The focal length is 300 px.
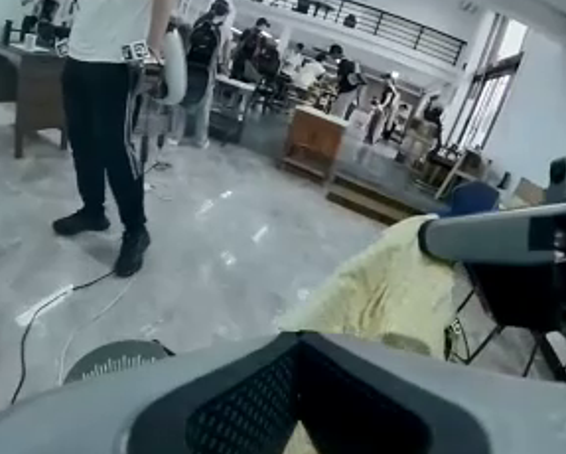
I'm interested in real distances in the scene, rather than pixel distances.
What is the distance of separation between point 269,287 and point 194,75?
88.00 inches

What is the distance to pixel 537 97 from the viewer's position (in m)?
2.61

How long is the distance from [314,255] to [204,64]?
207.5cm

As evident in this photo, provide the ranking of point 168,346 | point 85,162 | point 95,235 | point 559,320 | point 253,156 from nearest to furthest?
point 559,320 → point 168,346 → point 85,162 → point 95,235 → point 253,156

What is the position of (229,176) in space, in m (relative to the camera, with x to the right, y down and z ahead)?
(-0.495, -0.459, 2.704)

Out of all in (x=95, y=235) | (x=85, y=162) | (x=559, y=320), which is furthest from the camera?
(x=95, y=235)

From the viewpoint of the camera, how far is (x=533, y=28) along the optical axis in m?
2.19

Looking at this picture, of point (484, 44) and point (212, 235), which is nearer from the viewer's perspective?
point (212, 235)

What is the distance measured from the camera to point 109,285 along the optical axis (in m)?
1.25

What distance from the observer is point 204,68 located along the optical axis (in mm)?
2582

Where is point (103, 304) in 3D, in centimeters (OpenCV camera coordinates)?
(-74.3, 33.7, 115.2)

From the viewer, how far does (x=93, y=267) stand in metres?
1.29

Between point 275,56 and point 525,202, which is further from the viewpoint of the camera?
point 275,56

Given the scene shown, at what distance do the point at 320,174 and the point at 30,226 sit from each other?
267.2cm

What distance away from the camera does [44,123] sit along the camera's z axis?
5.886ft

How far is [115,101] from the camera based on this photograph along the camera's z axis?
1065 mm

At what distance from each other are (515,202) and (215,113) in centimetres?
338.6

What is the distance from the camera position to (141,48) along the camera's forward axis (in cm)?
96.9

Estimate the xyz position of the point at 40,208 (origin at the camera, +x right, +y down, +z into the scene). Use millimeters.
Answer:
(-1384, -70, 1460)

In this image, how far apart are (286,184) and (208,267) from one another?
1586 mm

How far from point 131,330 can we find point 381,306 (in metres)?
1.19

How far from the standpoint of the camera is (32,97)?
1.61 meters

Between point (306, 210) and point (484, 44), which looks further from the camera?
point (484, 44)
